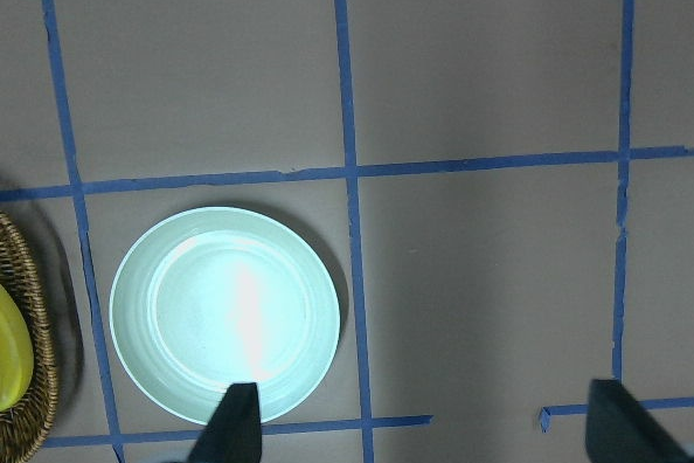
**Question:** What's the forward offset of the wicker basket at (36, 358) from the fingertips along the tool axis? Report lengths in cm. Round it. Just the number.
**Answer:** 30

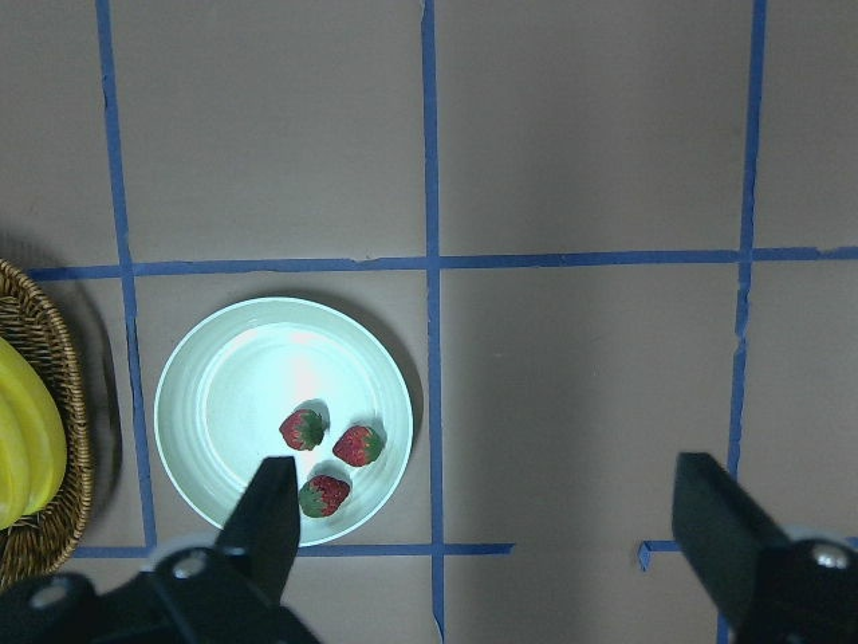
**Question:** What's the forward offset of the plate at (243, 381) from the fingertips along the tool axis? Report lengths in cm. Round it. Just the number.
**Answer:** 32

